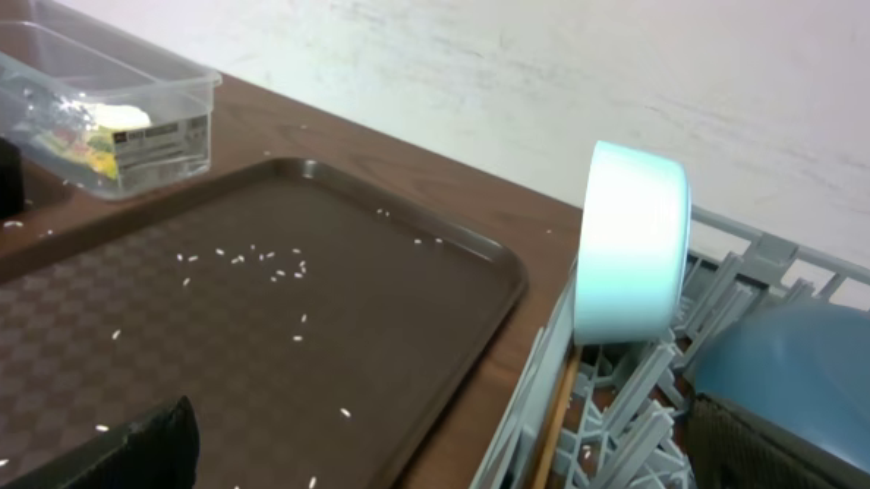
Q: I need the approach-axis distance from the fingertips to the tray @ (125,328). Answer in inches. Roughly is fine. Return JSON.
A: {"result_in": 7}
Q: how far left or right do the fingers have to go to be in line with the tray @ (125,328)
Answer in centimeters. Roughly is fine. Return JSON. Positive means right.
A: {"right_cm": -20}
